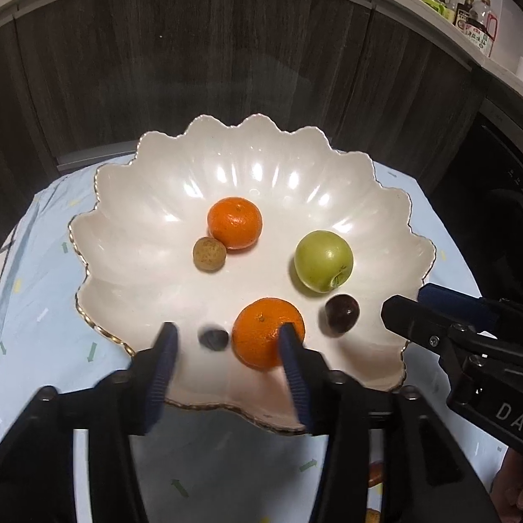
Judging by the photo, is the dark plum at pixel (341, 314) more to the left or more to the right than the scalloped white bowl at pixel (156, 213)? right
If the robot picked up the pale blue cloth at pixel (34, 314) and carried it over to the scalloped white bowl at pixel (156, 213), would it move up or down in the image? up
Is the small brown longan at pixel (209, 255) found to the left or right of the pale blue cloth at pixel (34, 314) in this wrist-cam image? right
